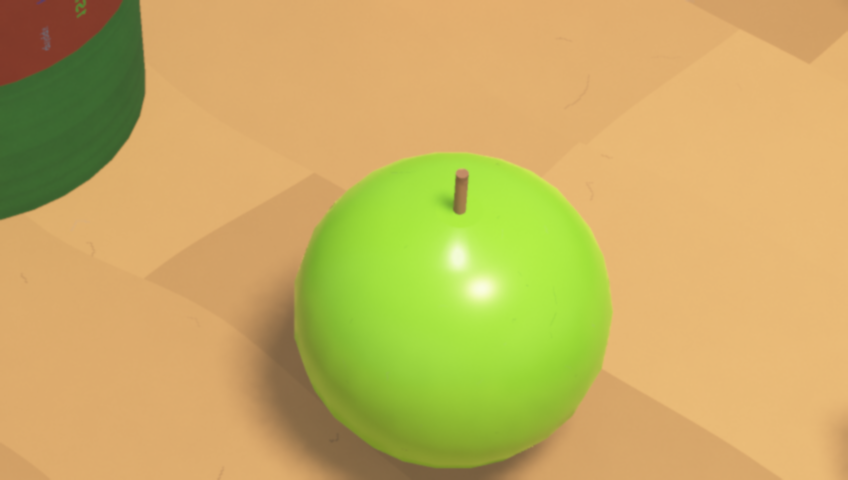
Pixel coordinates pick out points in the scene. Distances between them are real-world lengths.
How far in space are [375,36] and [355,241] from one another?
12.6 cm

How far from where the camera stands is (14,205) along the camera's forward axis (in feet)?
1.603

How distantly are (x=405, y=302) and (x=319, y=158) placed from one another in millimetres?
103

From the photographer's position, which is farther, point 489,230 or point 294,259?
point 294,259

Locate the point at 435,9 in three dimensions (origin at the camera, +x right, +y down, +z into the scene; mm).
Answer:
(3, -57, 542)

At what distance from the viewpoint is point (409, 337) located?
41.0 cm

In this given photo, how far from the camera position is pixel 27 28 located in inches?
17.90

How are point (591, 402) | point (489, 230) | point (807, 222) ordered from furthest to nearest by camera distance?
point (807, 222)
point (591, 402)
point (489, 230)

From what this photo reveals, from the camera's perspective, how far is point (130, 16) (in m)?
0.489

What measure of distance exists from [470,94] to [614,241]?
0.182ft

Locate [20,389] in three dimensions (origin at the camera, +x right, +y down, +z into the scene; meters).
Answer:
(-0.084, 0.031, 0.459)

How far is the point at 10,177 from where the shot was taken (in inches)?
18.98

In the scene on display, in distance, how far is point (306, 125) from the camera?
0.513m

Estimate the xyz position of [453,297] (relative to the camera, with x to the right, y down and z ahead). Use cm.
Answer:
(0.5, 1.1, 40.9)

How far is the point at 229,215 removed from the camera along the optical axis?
0.494 m

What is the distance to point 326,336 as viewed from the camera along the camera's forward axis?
0.420 m

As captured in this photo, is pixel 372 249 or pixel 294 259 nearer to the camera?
pixel 372 249

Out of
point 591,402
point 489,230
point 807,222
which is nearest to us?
point 489,230

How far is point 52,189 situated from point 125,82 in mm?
29

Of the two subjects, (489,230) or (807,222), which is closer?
(489,230)

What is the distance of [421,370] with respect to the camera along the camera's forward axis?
0.411m

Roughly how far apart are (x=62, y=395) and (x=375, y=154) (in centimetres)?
9.6

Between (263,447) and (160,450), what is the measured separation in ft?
0.069
